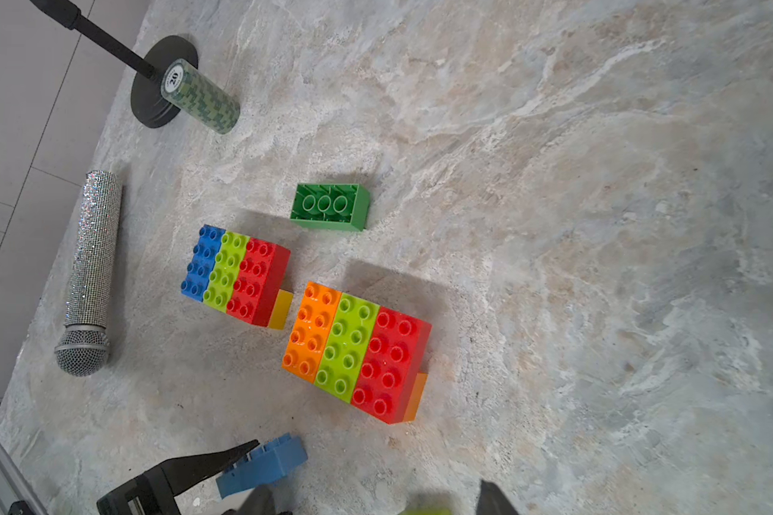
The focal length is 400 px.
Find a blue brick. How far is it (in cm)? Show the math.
Pixel: (266, 465)
Edge pixels: (218, 488), (302, 446)
Apparent span = √((302 − 218)² + (488 − 446)²) = 94 px
Real span ≈ 7.6 cm
Depth = focal length × real span ÷ apparent span = 400 × 7.6 ÷ 94 = 32.3 cm
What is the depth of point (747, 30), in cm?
24.0
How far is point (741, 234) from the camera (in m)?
0.220
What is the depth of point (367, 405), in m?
0.263
